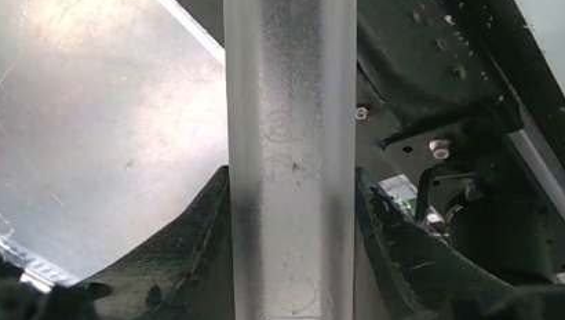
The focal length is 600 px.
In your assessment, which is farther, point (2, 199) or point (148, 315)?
point (2, 199)

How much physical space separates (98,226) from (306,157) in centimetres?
44.5

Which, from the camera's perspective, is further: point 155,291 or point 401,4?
point 401,4

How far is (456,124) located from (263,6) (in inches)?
10.58

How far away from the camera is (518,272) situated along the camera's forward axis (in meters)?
0.359

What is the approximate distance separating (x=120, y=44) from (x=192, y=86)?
49mm

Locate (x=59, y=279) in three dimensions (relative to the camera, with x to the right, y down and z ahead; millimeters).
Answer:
(-229, 122, 630)

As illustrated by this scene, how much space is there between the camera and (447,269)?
0.083 meters

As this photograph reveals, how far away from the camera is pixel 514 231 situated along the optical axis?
0.375m

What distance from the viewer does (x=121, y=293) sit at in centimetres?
7.6

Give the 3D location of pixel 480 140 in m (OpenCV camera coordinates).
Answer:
(0.122, -0.013, 0.363)

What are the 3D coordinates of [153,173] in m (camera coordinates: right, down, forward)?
(-0.096, 0.009, 0.450)

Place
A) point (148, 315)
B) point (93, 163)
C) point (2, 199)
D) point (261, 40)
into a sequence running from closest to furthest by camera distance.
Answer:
1. point (148, 315)
2. point (261, 40)
3. point (93, 163)
4. point (2, 199)

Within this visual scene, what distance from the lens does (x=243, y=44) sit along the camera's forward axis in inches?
4.46

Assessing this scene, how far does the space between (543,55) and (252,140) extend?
260mm

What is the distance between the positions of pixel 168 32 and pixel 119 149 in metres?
0.129

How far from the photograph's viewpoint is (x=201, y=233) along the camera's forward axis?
0.100m

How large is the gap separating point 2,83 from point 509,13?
1.047 feet

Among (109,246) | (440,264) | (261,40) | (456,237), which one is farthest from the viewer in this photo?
(109,246)

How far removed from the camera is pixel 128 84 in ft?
1.227

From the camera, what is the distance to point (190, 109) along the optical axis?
15.15 inches

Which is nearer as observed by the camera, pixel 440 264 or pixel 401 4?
pixel 440 264

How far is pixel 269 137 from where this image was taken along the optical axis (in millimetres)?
117
